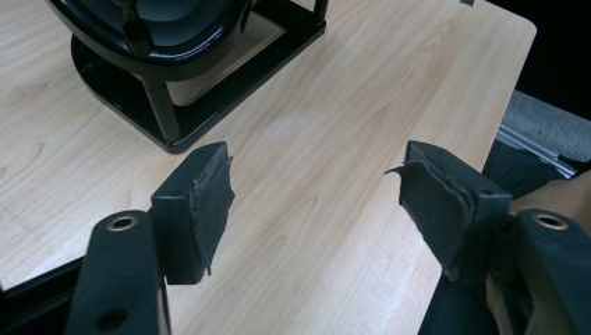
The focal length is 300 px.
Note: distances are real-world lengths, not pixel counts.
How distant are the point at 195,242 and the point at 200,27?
0.191 m

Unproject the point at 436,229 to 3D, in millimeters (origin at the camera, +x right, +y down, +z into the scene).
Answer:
(40, 17, 85)

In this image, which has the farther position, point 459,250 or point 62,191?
point 62,191

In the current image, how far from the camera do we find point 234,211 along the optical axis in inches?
10.32

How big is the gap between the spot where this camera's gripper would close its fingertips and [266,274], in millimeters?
155

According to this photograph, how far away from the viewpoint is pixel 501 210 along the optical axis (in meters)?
0.071

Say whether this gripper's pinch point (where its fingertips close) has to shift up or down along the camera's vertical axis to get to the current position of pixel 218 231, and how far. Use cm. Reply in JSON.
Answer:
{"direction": "down", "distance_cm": 1.8}

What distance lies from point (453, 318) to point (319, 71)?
312mm

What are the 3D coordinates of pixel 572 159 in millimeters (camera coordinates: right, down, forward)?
(1069, -31, 1161)

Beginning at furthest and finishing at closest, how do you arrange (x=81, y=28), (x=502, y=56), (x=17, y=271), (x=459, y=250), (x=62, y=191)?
(x=502, y=56) → (x=62, y=191) → (x=17, y=271) → (x=81, y=28) → (x=459, y=250)

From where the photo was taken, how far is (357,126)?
1.077 ft

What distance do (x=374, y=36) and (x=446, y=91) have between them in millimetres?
122

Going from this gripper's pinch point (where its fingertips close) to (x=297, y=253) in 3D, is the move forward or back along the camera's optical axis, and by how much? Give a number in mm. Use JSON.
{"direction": "forward", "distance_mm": 139}

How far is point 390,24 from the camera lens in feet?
1.419

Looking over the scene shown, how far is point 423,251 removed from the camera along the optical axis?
265 mm

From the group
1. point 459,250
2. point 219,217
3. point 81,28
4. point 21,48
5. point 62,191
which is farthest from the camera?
point 21,48

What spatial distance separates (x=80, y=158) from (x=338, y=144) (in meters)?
0.241

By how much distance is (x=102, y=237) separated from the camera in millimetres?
68

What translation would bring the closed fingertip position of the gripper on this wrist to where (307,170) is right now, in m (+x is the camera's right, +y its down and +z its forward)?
(0.001, 0.001, 0.180)

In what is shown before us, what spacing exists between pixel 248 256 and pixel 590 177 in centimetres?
38.9

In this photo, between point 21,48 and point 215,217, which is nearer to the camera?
point 215,217

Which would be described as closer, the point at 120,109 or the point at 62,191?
the point at 62,191

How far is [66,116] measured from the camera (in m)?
0.288

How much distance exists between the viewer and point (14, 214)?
0.238 meters

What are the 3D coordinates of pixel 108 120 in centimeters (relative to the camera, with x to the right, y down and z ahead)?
(-18.2, -4.6, 29.2)

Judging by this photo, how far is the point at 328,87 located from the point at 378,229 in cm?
17.4

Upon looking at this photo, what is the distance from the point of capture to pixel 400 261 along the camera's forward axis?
0.258 meters
